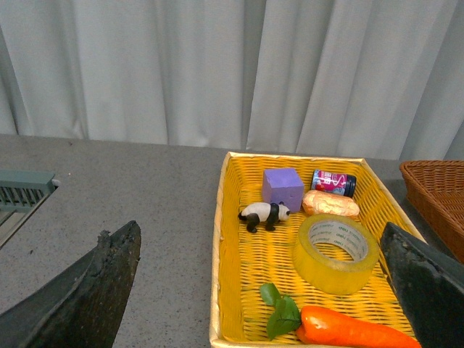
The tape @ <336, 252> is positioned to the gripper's right.
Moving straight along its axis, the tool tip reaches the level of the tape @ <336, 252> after 10.2 in.
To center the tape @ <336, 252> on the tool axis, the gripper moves 6.2 in right and 10.5 in down.
